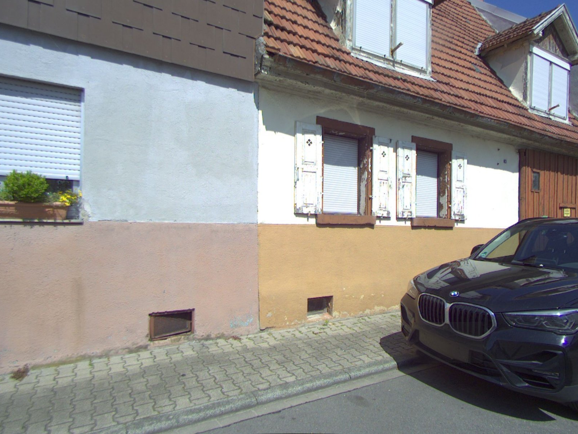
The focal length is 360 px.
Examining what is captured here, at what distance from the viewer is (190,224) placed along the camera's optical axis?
13.9ft

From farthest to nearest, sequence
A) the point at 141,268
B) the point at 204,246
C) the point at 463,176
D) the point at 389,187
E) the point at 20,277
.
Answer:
the point at 463,176 > the point at 389,187 > the point at 204,246 > the point at 141,268 > the point at 20,277

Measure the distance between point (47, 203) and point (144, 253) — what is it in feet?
3.32

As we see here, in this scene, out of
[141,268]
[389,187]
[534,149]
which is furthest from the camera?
[534,149]

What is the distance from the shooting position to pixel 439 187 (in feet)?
21.7

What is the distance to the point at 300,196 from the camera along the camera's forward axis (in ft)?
16.2

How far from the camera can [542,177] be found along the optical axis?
8106 mm

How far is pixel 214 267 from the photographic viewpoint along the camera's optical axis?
14.2 feet

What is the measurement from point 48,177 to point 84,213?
0.47m

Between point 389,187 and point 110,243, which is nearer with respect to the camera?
point 110,243

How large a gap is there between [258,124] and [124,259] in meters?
2.24

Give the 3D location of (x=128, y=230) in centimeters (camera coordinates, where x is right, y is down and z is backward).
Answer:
(-173, 14, -391)

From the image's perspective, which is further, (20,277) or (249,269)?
(249,269)

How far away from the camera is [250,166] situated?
4608 mm

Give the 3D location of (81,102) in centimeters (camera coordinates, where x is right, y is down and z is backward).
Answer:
(-211, -111, -369)

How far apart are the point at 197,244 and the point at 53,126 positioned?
6.06 ft

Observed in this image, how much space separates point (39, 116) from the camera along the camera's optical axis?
3621 millimetres

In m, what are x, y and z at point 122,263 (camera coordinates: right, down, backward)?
(-1.78, 0.47, -3.85)

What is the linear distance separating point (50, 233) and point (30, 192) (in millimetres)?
428

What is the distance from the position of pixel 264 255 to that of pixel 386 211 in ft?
7.47

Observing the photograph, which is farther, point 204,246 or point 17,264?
point 204,246

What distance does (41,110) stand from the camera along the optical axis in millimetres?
3644

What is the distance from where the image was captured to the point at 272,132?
4757mm
